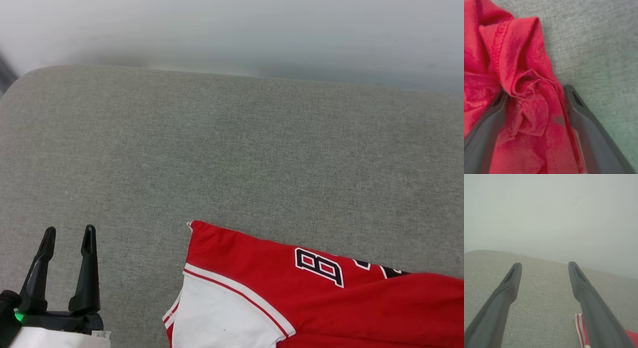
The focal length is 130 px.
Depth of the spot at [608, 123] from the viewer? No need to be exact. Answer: 94 millimeters
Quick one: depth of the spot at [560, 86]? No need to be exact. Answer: 95 millimeters
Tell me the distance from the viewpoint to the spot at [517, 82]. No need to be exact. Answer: 90 millimeters
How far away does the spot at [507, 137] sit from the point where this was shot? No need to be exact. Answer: 99 millimeters
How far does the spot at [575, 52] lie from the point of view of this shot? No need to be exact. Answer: 90 millimeters
